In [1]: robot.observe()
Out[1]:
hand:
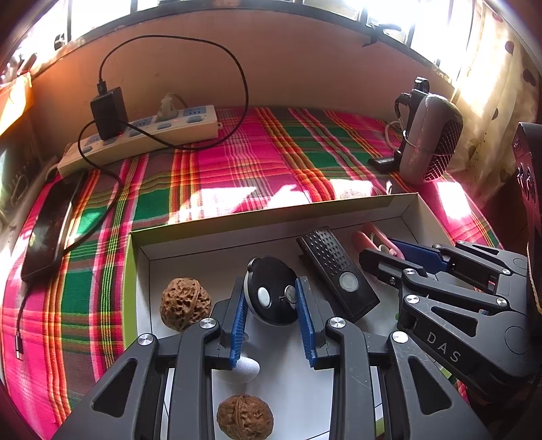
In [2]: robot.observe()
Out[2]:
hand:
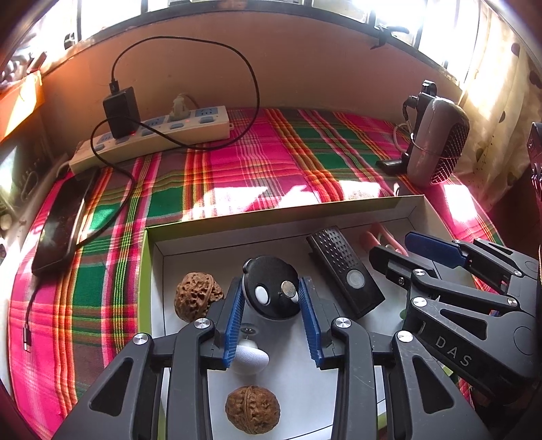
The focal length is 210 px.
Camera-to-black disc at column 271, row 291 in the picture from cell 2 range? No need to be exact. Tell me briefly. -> 104 millimeters from the camera.
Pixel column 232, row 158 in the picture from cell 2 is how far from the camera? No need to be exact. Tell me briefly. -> Roughly 227 millimeters.
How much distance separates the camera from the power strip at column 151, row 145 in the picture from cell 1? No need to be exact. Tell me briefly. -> I'd say 219 millimeters.
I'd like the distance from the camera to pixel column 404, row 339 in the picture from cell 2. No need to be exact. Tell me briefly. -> Maybe 60 millimeters.
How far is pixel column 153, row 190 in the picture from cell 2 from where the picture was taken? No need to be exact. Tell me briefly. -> It's 190 millimeters away.
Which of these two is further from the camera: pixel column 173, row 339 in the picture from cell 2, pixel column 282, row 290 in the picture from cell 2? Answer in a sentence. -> My answer is pixel column 282, row 290 in the picture from cell 2.
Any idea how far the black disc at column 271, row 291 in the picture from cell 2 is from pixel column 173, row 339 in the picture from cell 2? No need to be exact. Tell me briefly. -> Approximately 54 millimeters.
